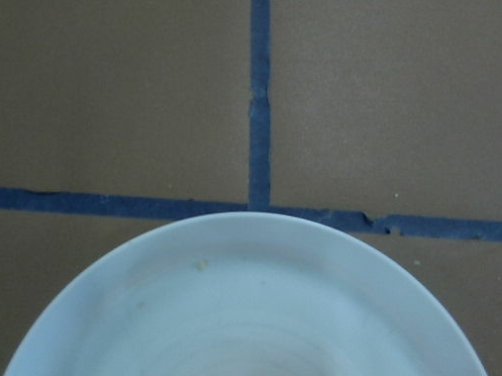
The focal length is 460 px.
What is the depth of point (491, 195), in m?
0.211
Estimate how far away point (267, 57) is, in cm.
22.5
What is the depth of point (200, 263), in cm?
18.9
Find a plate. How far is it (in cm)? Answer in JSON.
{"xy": [92, 323], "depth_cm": 18.0}
